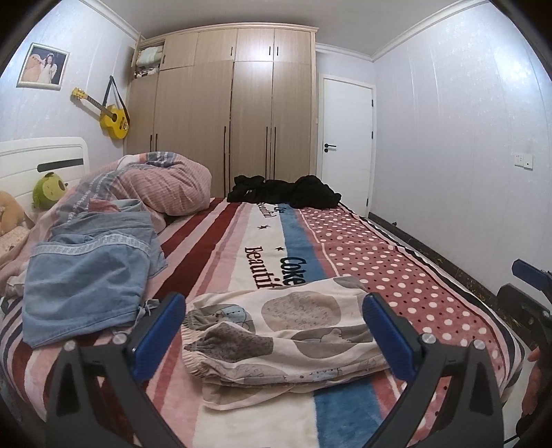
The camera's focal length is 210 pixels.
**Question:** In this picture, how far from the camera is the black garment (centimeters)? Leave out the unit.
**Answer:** 117.2

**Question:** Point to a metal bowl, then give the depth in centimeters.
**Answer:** Not in the image.

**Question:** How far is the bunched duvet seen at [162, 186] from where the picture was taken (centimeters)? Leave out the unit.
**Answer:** 74.3

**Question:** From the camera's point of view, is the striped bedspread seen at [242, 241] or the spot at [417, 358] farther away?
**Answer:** striped bedspread seen at [242, 241]

